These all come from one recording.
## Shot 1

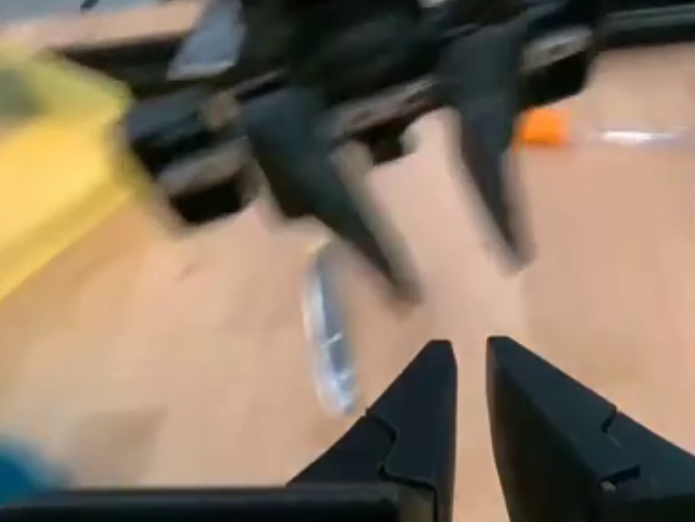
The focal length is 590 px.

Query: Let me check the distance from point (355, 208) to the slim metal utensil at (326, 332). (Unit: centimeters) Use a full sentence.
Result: The distance of point (355, 208) from the slim metal utensil at (326, 332) is about 14.8 cm.
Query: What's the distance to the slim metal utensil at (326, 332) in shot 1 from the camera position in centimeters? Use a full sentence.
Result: Looking through the camera, the slim metal utensil at (326, 332) in shot 1 is about 32.0 cm away.
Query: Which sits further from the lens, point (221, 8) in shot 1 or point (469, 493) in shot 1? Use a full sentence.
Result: For point (469, 493) in shot 1 versus point (221, 8) in shot 1, the deeper object is point (221, 8) in shot 1.
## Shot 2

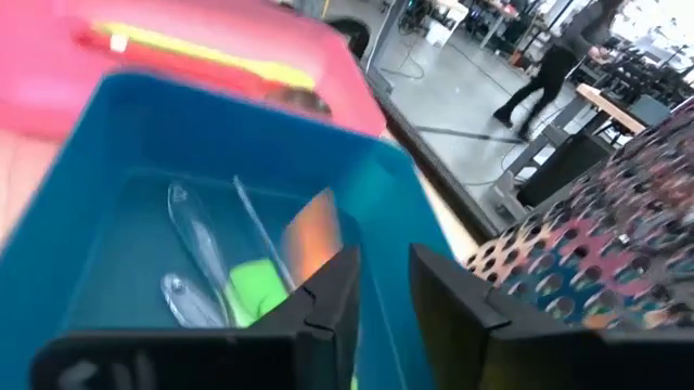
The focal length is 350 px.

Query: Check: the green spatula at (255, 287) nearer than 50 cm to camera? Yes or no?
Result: Yes.
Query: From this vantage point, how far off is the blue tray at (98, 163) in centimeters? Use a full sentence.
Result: Relative to the camera, the blue tray at (98, 163) sits at a depth of 16.5 cm.
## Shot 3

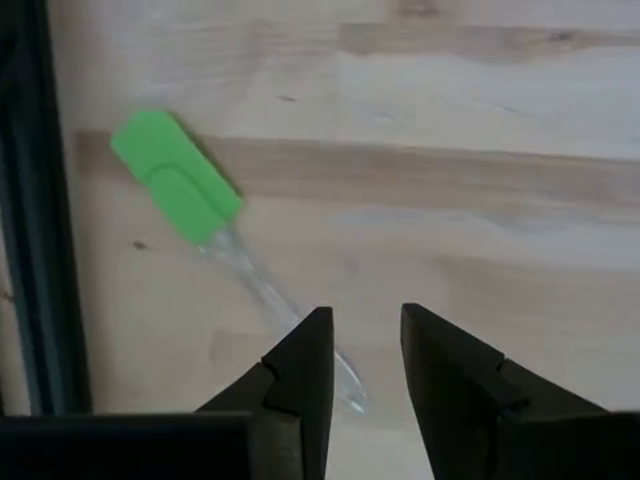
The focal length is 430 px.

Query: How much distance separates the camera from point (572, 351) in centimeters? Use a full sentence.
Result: The camera is separated from point (572, 351) by 20.0 cm.
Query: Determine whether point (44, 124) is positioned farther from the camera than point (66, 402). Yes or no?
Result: No.
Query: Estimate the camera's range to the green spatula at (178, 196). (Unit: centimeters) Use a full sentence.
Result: The distance between the lens and the green spatula at (178, 196) is 21.4 cm.
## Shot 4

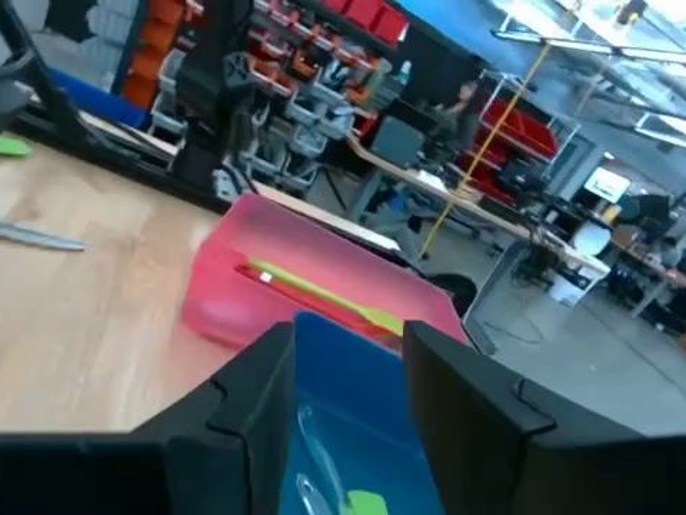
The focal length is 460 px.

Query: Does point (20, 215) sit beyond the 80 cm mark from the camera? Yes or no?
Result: No.
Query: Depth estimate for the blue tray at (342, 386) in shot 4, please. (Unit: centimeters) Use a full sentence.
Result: In camera coordinates, the blue tray at (342, 386) in shot 4 has a depth of 35.9 cm.
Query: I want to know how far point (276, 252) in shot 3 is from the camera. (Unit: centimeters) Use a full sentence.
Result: Point (276, 252) in shot 3 sits 21.4 cm from the camera.
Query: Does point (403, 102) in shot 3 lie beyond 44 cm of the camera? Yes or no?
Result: No.
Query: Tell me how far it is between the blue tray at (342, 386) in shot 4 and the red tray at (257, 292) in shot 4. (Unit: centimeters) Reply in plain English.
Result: Straight-line distance, the blue tray at (342, 386) in shot 4 to the red tray at (257, 292) in shot 4: 9.8 cm.
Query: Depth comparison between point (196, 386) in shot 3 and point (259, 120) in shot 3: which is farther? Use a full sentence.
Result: Between point (259, 120) in shot 3 and point (196, 386) in shot 3, the one that lies farther from the camera is point (196, 386) in shot 3.
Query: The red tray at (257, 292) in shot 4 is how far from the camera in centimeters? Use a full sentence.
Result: The depth of the red tray at (257, 292) in shot 4 is 34.5 cm.
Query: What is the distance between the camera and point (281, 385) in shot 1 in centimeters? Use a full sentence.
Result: Point (281, 385) in shot 1 is at a depth of 30.5 cm.
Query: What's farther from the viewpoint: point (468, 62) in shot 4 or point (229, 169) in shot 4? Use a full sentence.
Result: Between point (468, 62) in shot 4 and point (229, 169) in shot 4, the one lying at greater depth is point (468, 62) in shot 4.
